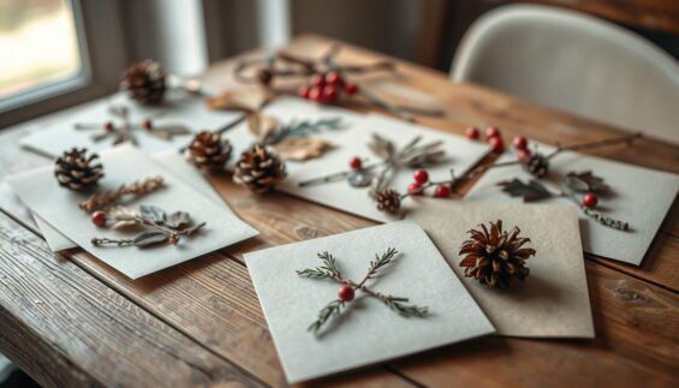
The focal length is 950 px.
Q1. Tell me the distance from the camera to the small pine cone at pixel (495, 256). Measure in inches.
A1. about 24.2in

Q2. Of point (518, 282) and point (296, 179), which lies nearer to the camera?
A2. point (518, 282)

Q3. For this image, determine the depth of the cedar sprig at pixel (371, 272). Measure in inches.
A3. about 24.6in

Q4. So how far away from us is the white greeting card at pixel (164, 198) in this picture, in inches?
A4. about 27.8in

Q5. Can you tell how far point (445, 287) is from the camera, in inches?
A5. about 24.2in

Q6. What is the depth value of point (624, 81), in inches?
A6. about 37.3in

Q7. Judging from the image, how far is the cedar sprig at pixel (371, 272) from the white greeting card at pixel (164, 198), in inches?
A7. about 7.1in

